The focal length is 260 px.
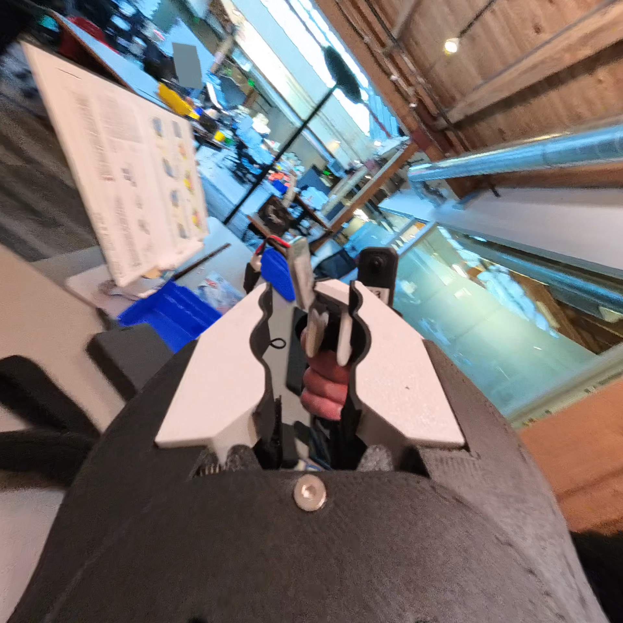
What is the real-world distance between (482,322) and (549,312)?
2.154 metres

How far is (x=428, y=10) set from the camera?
9.799ft

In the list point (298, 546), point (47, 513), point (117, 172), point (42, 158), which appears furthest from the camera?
point (42, 158)

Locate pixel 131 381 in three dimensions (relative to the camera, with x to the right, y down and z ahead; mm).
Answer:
(-187, 73, 271)

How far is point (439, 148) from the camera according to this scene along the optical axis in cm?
421.6

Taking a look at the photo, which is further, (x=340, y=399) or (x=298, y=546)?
(x=340, y=399)

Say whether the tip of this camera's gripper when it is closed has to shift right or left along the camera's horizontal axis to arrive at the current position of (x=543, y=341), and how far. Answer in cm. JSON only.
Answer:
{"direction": "right", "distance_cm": 179.6}

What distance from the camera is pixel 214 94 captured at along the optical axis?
10.008ft

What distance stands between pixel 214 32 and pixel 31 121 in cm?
445.9

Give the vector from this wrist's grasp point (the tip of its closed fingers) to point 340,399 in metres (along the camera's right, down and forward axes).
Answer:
(0.026, 0.094, 0.083)

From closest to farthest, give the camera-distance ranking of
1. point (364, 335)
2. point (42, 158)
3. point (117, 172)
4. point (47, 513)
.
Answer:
1. point (364, 335)
2. point (47, 513)
3. point (117, 172)
4. point (42, 158)

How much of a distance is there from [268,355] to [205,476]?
0.877 m

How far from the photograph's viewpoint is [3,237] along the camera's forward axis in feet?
4.249

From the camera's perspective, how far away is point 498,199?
12.140 feet

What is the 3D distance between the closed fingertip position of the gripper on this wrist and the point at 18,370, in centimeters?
25.0

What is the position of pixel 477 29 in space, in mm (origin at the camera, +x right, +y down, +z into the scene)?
(1707, -2900, 2683)

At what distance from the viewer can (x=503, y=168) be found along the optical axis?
250.8cm

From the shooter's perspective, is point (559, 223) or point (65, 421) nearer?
point (65, 421)

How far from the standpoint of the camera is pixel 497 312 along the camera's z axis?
2.499m

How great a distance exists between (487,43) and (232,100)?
4.158m

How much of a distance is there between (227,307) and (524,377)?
2210 millimetres

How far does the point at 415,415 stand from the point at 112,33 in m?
6.035

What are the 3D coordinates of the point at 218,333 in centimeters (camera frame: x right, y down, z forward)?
(-3.4, 0.8, 9.6)

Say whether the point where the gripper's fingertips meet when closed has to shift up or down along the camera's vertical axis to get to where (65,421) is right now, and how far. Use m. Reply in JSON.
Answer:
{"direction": "down", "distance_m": 0.106}

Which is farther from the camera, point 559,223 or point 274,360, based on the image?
point 559,223

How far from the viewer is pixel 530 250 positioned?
9.144ft

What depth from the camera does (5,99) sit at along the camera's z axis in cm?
202.8
